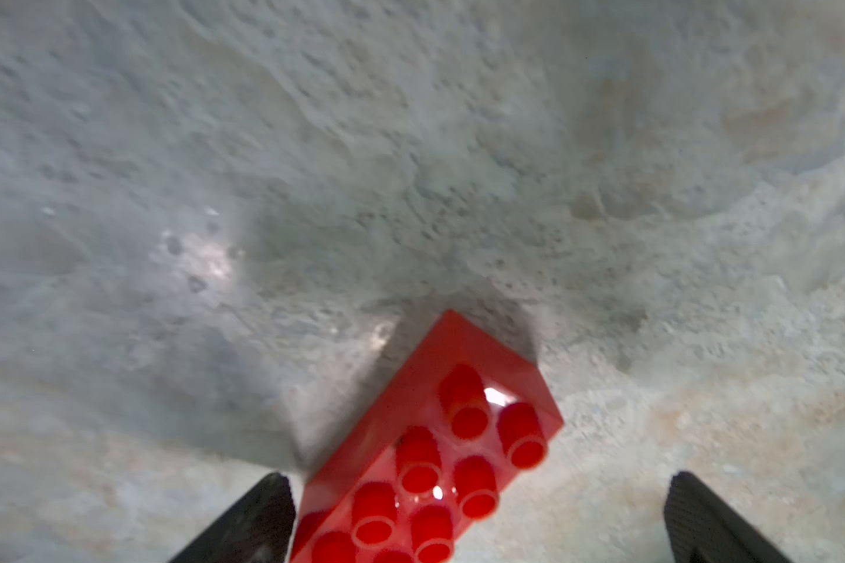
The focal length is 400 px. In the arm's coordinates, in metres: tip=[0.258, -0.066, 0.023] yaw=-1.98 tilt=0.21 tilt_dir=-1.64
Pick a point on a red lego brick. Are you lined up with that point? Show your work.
Red lego brick: at (427, 464)
Going straight down, the gripper lands at: (479, 487)
Offset right in the picture ≈ -0.012 m
Offset up in the picture ≈ 0.019 m
Picture right, in the arm's axes = (cos(yaw), sin(yaw)) = (cos(-1.98), sin(-1.98)) = (-0.398, -0.917)
Picture up, in the arm's axes = (-sin(yaw), cos(yaw)) = (0.917, -0.398)
Move = offset right × picture right + offset up × picture up = -0.012 × (-0.398, -0.917) + 0.019 × (0.917, -0.398) = (0.022, 0.003) m
Target = tip + move = (0.258, -0.066) + (0.022, 0.003) = (0.280, -0.063) m
Distance to move = √(0.022² + 0.003²) = 0.022 m
Lined up (within 0.02 m)? 0.022 ≥ 0.02, so no
